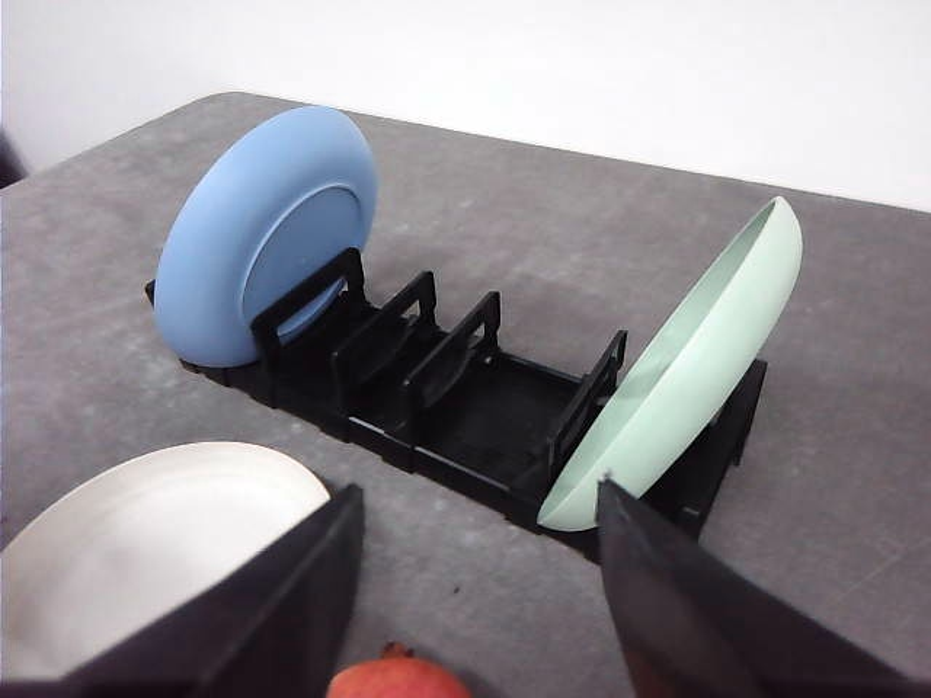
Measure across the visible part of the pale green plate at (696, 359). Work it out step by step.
Real size ≈ 16.8 cm
Edges: (568, 530), (798, 224)
Size in pixels = √((798 − 568)² + (530 − 224)²) = 383 px
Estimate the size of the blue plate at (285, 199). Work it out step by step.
Real size ≈ 18.7 cm
Edges: (163, 337), (358, 131)
Size in pixels = √((358 − 163)² + (337 − 131)²) = 284 px
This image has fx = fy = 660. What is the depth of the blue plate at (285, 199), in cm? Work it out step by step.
Distance from the camera = focal length × real size / size in pixels = 660 × 18.7 / 284 = 43.5 cm
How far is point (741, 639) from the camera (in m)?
0.074
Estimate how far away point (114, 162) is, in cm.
84.6
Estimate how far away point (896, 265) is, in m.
0.568
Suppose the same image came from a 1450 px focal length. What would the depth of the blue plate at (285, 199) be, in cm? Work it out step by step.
Distance from the camera = focal length × real size / size in pixels = 1450 × 18.7 / 284 = 95.5 cm
